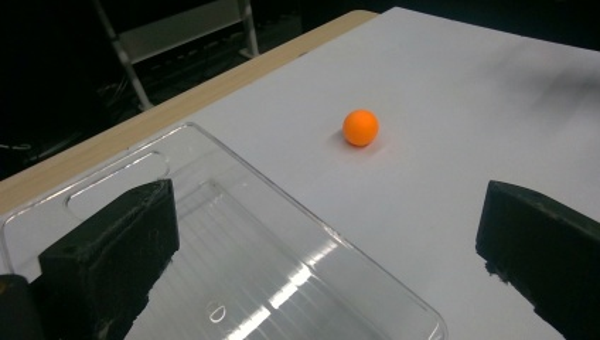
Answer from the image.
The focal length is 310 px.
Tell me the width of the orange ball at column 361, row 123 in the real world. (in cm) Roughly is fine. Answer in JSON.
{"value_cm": 4}

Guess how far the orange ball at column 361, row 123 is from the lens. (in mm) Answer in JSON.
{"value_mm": 341}

